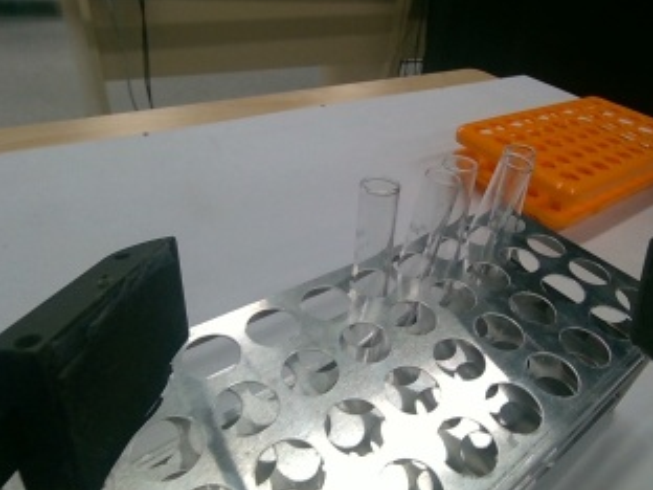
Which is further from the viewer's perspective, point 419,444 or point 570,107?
point 570,107

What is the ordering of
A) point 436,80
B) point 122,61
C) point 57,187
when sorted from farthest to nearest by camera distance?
1. point 122,61
2. point 436,80
3. point 57,187

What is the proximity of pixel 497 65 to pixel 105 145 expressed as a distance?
4.757ft

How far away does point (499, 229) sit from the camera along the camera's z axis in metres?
0.210

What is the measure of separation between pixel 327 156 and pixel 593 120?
0.275m

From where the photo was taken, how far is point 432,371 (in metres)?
0.150

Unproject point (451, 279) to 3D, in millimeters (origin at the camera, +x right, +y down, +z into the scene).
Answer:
(53, 15, 188)

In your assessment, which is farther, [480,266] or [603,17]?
[603,17]

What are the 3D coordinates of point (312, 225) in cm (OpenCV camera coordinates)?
(-0.9, -1.5, 34.0)

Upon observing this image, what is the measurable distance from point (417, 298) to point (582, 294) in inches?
3.40

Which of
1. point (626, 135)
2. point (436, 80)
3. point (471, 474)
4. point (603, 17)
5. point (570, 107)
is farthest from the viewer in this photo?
point (603, 17)

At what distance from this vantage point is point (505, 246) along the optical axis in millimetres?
212

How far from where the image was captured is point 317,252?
0.315m

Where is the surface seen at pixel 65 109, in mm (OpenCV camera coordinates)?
(-1150, -599, 2077)

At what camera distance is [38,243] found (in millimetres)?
297

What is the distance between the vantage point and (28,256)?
287mm

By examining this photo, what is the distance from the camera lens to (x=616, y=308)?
18.2 cm

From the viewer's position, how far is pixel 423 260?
0.646 ft

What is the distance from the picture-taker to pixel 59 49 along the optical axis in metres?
2.744

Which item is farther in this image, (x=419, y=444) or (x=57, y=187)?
(x=57, y=187)

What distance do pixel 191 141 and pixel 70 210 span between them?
13.7 cm

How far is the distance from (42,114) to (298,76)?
1.221m

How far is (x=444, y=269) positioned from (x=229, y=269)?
15.1 cm
